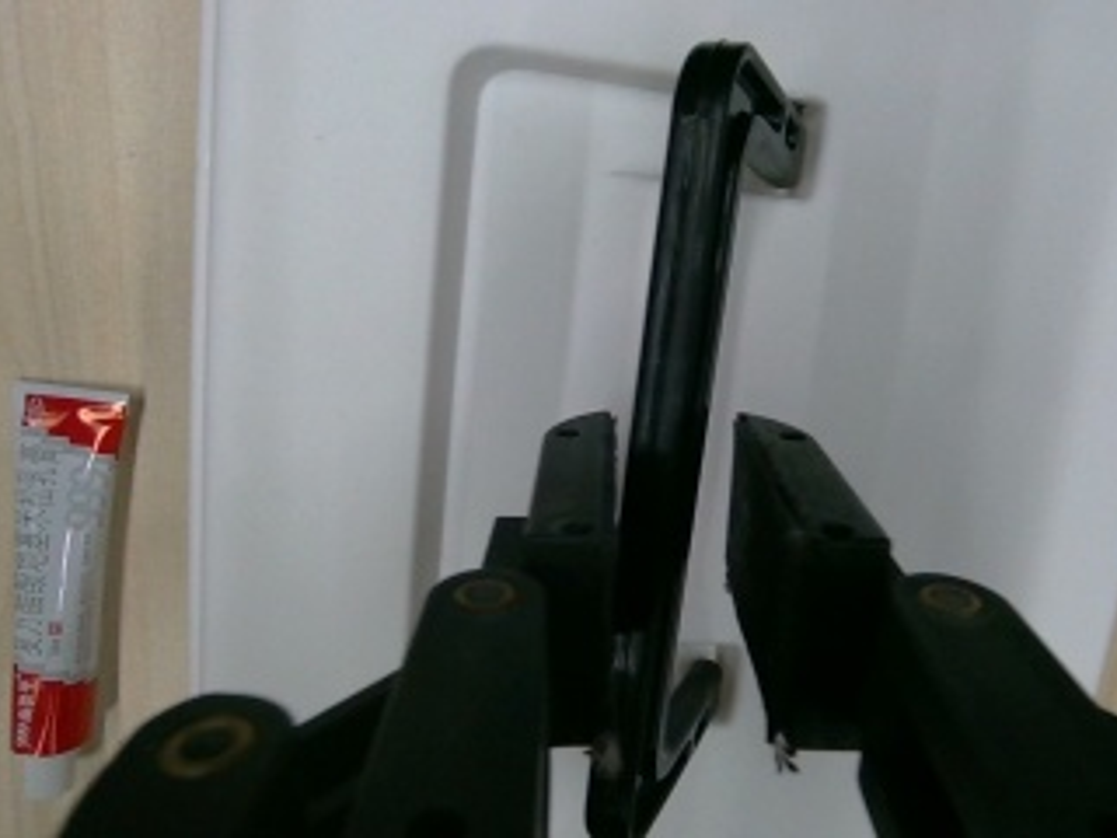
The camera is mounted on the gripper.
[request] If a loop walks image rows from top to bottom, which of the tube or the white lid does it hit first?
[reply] the tube
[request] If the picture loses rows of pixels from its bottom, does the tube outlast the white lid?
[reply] yes
